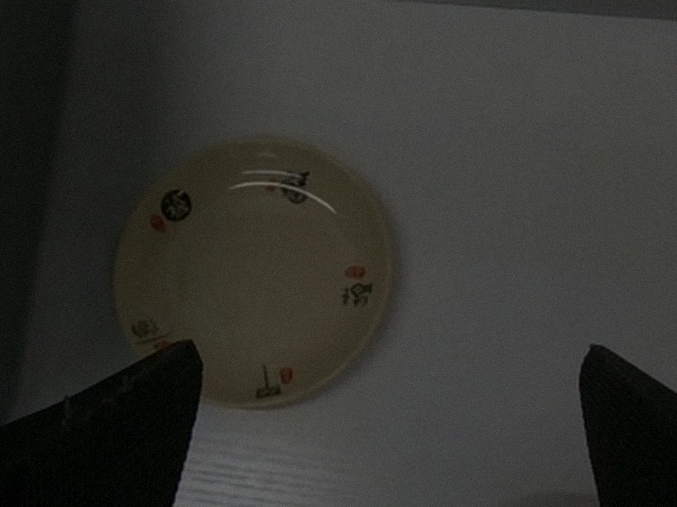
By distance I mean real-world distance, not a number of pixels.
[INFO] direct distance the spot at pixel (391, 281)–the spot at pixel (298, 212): 69 millimeters
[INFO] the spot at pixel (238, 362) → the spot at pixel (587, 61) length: 271 millimeters
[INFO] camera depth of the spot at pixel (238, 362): 403 millimeters
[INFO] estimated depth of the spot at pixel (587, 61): 437 millimeters
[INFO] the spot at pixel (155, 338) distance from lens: 408 millimeters
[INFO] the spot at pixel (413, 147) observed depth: 433 millimeters
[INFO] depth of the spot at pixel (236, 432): 396 millimeters
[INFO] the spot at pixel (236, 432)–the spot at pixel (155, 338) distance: 67 millimeters
